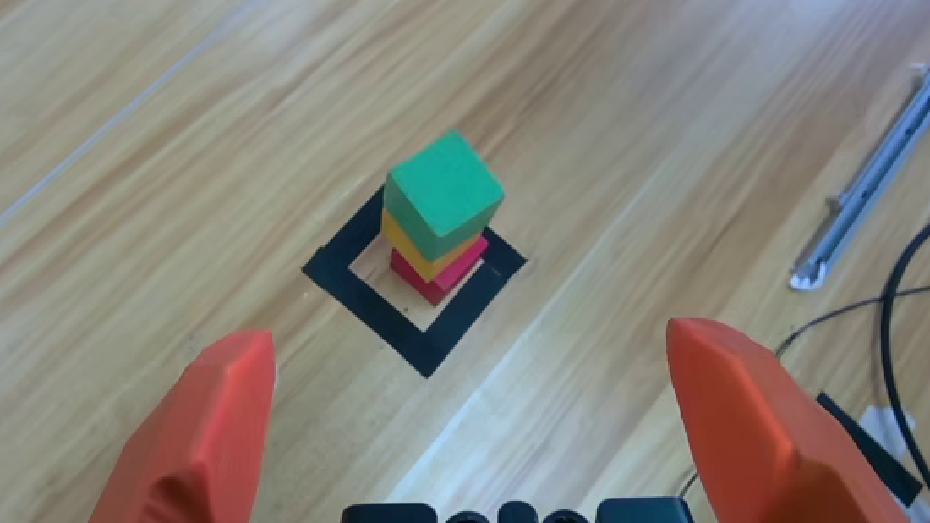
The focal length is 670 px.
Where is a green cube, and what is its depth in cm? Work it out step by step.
Position in the image: (442, 195)
Opposite edges: (401, 226), (484, 164)
Size in pixels = √((484 - 401)² + (226 - 164)²) = 104 px
True size ≈ 5.0 cm
Distance from the camera = focal length · true size / size in pixels = 670 · 5.0 / 104 = 32.2 cm
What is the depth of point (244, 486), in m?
0.11
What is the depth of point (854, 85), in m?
0.50
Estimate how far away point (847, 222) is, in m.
0.45
